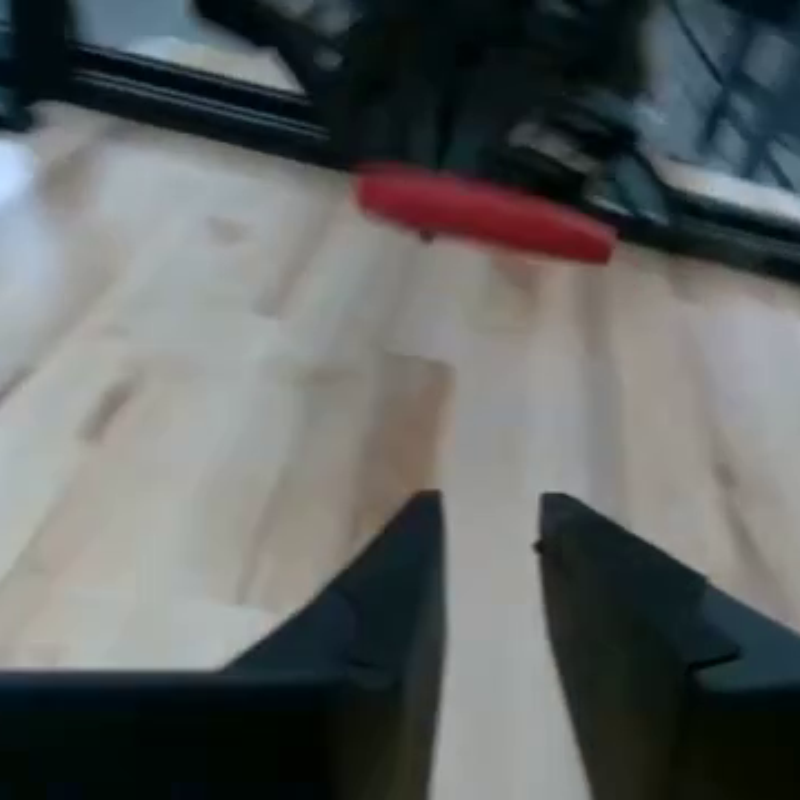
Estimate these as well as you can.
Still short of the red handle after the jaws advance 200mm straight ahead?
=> No
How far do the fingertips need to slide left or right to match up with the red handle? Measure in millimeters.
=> 10mm to the left
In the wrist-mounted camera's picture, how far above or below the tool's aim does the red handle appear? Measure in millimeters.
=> 39mm up
